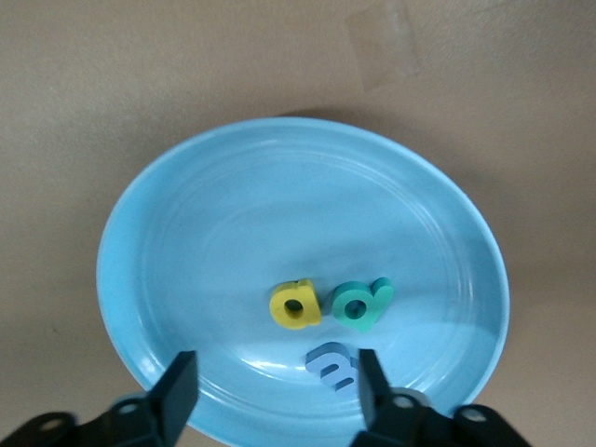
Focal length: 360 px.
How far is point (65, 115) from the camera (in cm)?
17.1
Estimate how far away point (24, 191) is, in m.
0.191
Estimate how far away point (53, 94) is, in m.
0.168
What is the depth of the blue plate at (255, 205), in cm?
16.4
